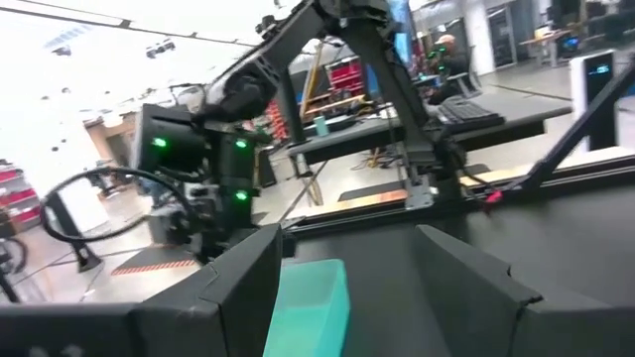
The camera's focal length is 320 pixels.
How far ahead of the fingertips, along the gripper's axis, is the teal bin at x=310, y=320?
Answer: approx. 24.8 centimeters
how far to strafe and how far to raise or lower to aim at the teal bin at x=310, y=320
Answer: left by 2.5 centimeters, down by 27.1 centimeters
